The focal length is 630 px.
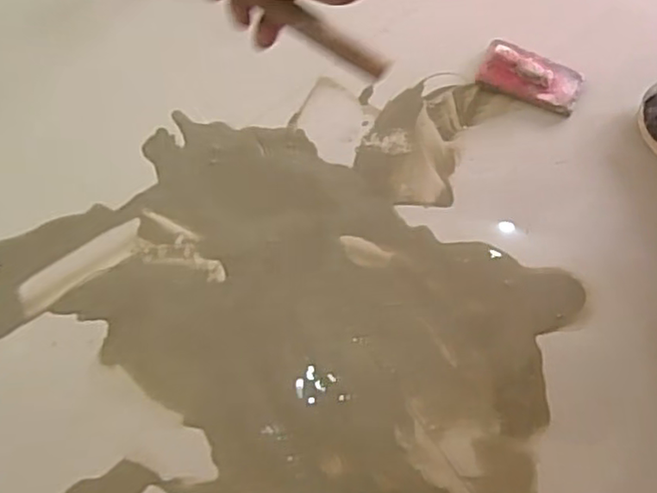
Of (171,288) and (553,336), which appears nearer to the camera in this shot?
(553,336)

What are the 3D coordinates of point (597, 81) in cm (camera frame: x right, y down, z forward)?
(30.5, -18.5, 65.6)

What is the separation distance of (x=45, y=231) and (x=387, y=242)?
1.243 feet

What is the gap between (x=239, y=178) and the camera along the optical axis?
74.7cm

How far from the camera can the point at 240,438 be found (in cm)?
67.4

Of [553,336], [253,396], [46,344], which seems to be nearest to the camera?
[553,336]

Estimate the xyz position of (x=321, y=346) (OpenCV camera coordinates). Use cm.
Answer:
(-0.1, 9.6, 67.6)

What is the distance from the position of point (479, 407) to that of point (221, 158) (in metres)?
0.39

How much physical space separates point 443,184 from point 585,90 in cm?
19.5

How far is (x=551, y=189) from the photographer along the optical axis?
65.0 cm

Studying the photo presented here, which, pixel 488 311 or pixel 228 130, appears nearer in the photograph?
pixel 488 311

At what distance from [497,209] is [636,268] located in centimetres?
15.6

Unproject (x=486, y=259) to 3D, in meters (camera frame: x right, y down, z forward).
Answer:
(0.166, 0.014, 0.652)

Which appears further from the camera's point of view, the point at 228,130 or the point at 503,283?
the point at 228,130

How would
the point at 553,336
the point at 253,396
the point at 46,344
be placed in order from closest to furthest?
1. the point at 553,336
2. the point at 253,396
3. the point at 46,344

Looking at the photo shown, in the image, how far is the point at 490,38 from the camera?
28.21 inches

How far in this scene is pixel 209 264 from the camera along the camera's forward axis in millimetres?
732

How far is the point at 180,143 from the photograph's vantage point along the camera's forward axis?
2.558 feet

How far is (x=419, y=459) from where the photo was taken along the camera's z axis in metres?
0.63

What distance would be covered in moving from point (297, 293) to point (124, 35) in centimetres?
40.4

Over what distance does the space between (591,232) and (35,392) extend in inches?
23.07

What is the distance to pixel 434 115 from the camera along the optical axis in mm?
708

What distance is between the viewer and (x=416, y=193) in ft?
2.27
